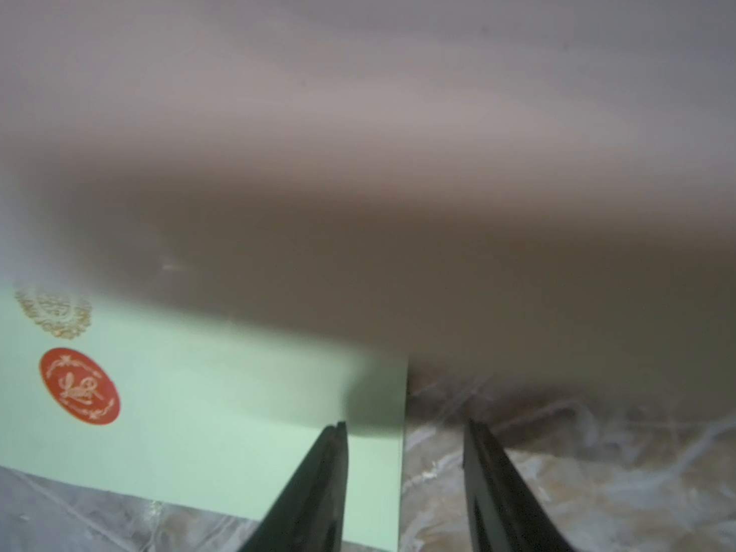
[request] If this image were projected onto a thin screen and watched from in front of the screen, would the light green envelope appear to the right or left of the red seal?
[reply] right
[request] If a robot sorting these two by position mixed up its rule and ordered them right-to-left instead of left-to-right, which comes first, the light green envelope or the red seal?
[reply] the light green envelope
